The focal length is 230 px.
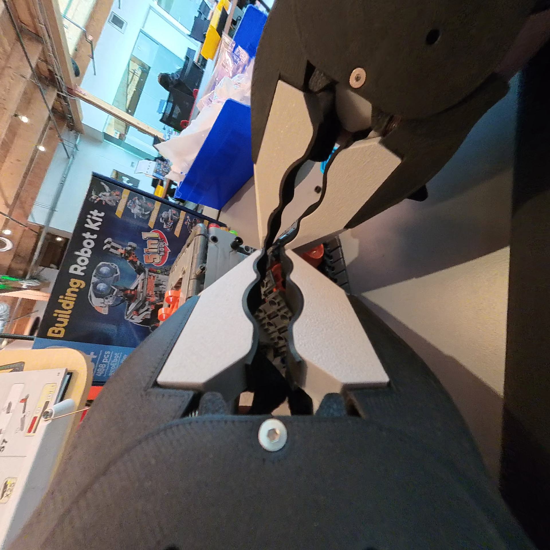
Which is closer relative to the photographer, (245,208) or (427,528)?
(427,528)

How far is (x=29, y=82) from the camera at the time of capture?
4623 mm

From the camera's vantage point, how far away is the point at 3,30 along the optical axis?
3729 millimetres

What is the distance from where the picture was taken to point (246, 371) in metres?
0.07

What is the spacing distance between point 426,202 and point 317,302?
0.12 metres

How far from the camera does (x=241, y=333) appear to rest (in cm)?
7.8

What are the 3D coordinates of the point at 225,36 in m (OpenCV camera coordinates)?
(-0.088, -0.420, 0.406)

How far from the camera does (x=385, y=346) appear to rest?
7.3 cm

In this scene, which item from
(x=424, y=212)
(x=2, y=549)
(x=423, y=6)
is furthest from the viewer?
(x=2, y=549)

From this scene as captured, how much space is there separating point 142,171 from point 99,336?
4754 mm

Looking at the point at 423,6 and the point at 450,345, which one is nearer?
the point at 423,6

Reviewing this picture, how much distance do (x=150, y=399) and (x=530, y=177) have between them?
0.570 feet

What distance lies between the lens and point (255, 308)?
0.11 meters

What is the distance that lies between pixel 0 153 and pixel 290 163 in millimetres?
7451

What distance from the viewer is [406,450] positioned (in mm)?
47

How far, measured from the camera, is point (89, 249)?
0.35m

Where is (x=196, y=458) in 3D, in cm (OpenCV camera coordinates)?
(-1.6, 3.6, 4.6)

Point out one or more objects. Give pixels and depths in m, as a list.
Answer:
- larger brick-built model [205,256]: 0.161 m
- pale desk [431,312]: 0.137 m
